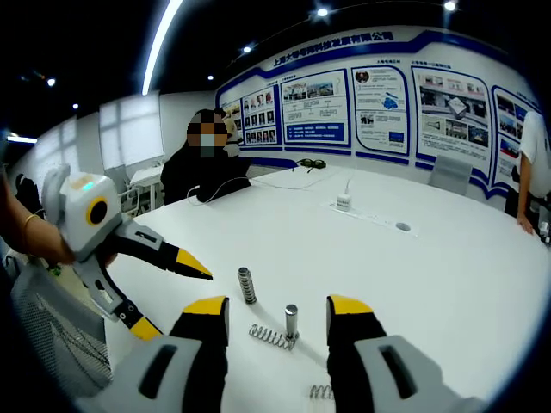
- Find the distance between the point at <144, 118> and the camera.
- About 117.5 in.
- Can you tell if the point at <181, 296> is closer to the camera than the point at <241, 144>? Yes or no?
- Yes.
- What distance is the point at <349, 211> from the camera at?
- About 18.3 in.
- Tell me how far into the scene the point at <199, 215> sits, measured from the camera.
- About 19.9 in.
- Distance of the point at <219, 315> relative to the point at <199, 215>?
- About 18.9 in.
